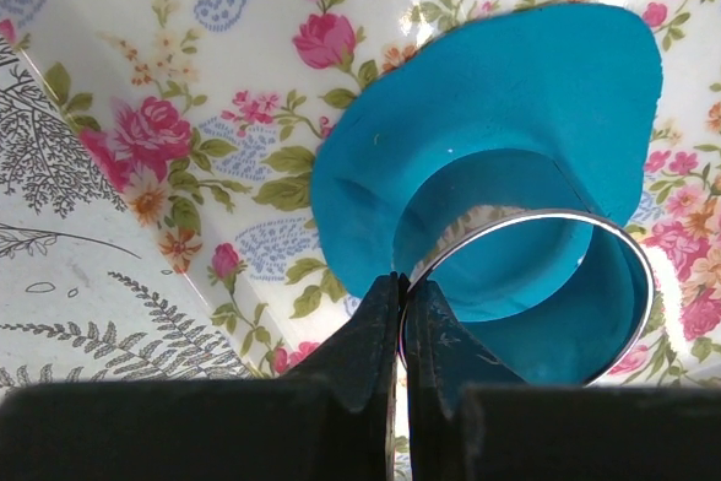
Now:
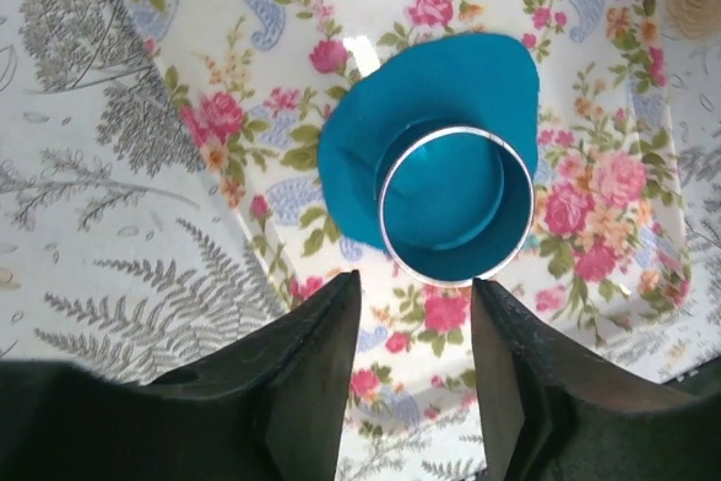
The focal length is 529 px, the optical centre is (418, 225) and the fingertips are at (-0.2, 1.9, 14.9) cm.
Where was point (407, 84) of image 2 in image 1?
[452, 85]
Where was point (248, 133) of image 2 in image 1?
[201, 158]
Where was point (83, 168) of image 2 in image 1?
out of view
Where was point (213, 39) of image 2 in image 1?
[132, 12]
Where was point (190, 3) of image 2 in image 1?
out of view
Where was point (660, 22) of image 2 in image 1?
out of view
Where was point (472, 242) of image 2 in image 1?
[528, 314]
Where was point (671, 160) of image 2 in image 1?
out of view
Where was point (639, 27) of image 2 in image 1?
out of view
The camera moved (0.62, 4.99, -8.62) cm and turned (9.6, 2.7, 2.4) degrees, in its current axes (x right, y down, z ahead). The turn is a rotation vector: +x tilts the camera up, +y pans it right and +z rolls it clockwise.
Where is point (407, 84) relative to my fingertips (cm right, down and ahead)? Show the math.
In image 1: (452, 85)
Lens distortion: small
Corrected for the turn = (452, 85) rotated by (-9.6, -2.7, -2.4) degrees = (422, 176)
Shift in y = 176 − 84 = 92 px
Pixels from centre = 176 − 225 = -49 px
Depth = (focal length × move down − pixels from centre × move ahead) / shift = (529 × 4.99 − (-49) × (-8.62)) / 92 = (2639.71 − 422.38) / 92 = 2217.33 / 92 = 24.1 cm
Right of the camera = (x − centre x) × depth / focal length = (407 − 418) × 24.1 / 529 = -0.5 cm
Down from the camera = (y − centre y) × depth / focal length = (84 − 225) × 24.1 / 529 = -6.4 cm
Offset = (right, down, depth) − fingertips = (-0.5, -6.4, 24.1) − (-0.2, 1.9, 14.9) = (-0.3, -8.3, 9.2) cm
Is that point where the fingertips would close? no
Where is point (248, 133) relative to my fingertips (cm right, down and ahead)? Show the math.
In image 1: (201, 158)
Lens distortion: small
Corrected for the turn = (201, 158) rotated by (-9.6, -2.7, -2.4) degrees = (172, 256)
Shift in y = 256 − 133 = 123 px
Pixels from centre = 256 − 225 = 31 px
Depth = (focal length × move down − pixels from centre × move ahead) / shift = (529 × 4.99 − 31 × (-8.62)) / 123 = (2639.71 − (-267.22)) / 123 = 2906.93 / 123 = 23.6 cm
Right of the camera = (x − centre x) × depth / focal length = (248 − 418) × 23.6 / 529 = -7.6 cm
Down from the camera = (y − centre y) × depth / focal length = (133 − 225) × 23.6 / 529 = -4.1 cm
Offset = (right, down, depth) − fingertips = (-7.6, -4.1, 23.6) − (-0.2, 1.9, 14.9) = (-7.4, -6.0, 8.7) cm
Is that point where the fingertips would close? no
